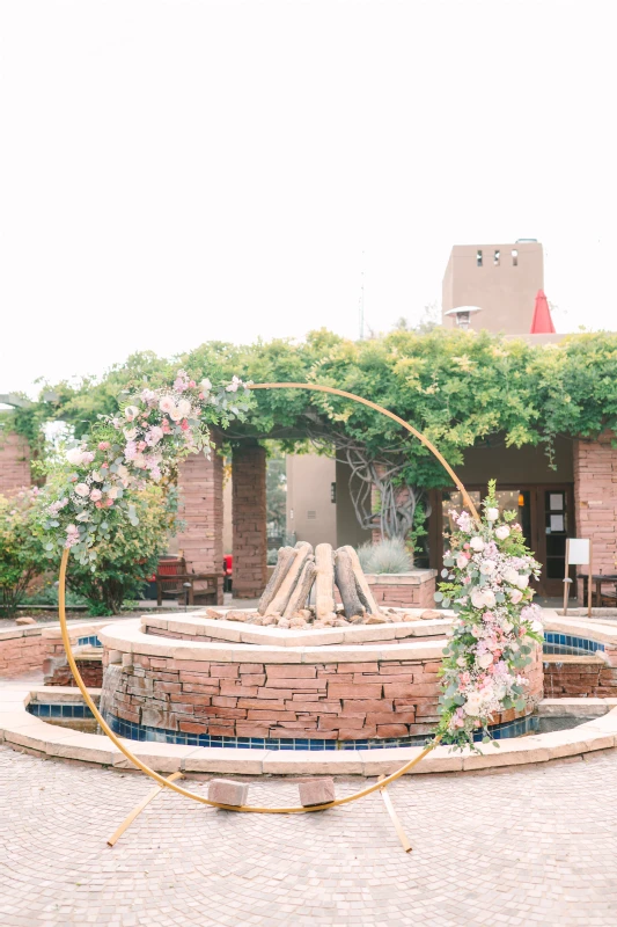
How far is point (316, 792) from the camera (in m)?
3.834
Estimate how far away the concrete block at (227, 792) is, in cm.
385.4
